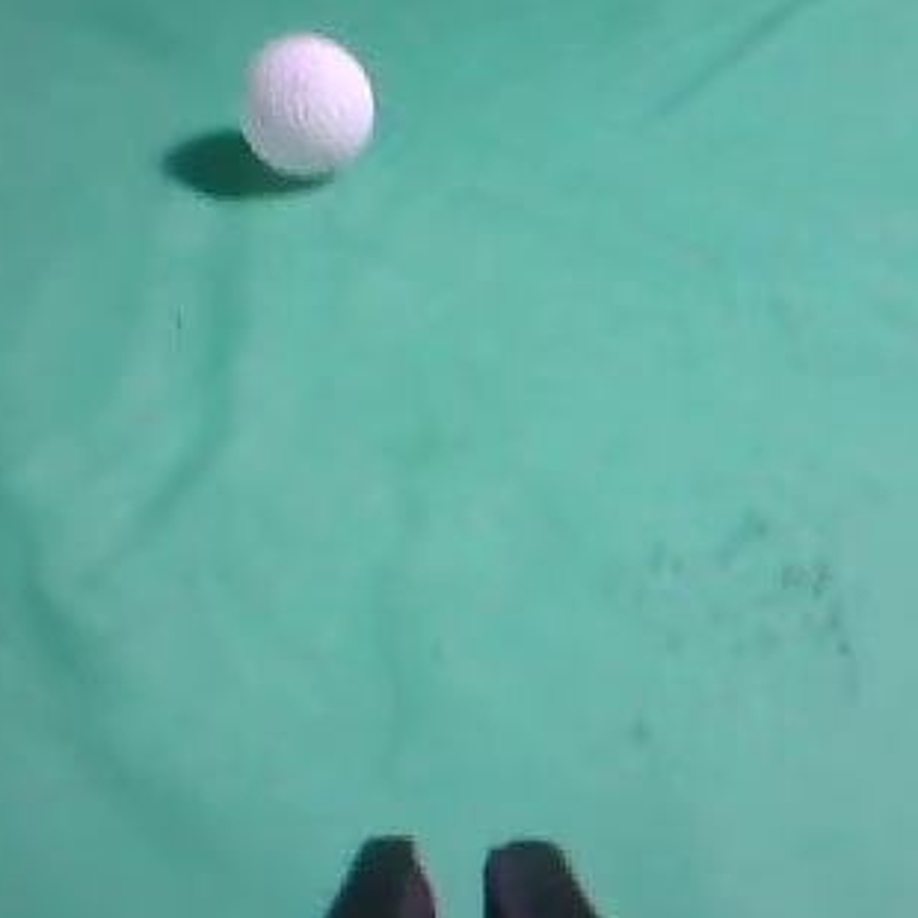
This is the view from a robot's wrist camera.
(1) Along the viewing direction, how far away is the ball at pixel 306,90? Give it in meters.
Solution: 0.42 m
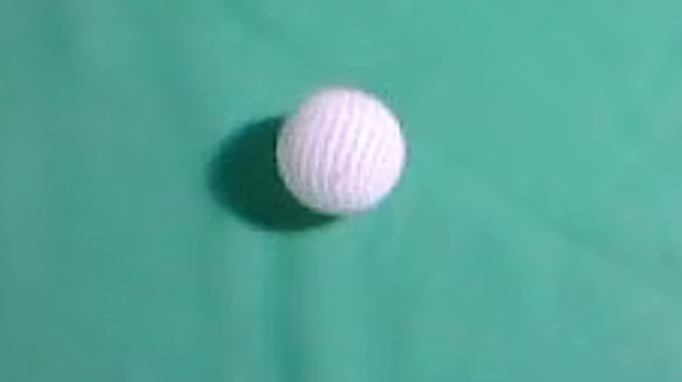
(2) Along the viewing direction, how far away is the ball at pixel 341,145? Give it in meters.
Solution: 0.46 m
